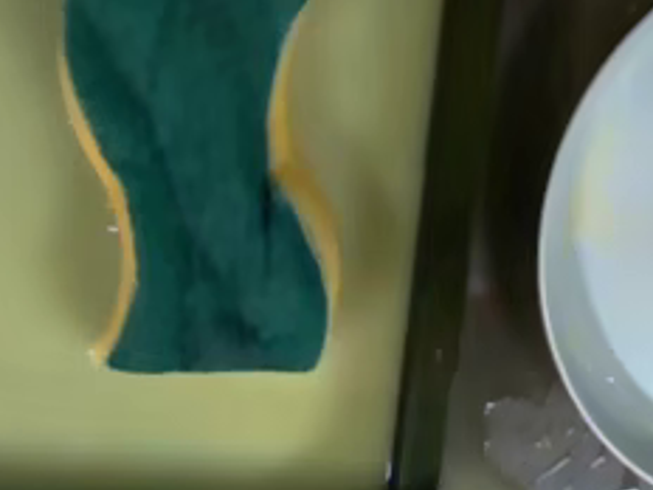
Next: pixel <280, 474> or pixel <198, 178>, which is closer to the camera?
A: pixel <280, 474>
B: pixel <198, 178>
B

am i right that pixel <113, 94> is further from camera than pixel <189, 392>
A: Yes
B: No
B

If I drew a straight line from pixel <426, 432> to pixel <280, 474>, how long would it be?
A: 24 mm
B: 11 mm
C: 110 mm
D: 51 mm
D

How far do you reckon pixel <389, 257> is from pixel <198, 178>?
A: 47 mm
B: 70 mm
B

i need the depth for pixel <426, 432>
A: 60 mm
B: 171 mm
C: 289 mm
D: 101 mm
C

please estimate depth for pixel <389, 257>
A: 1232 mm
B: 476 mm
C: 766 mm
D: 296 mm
D

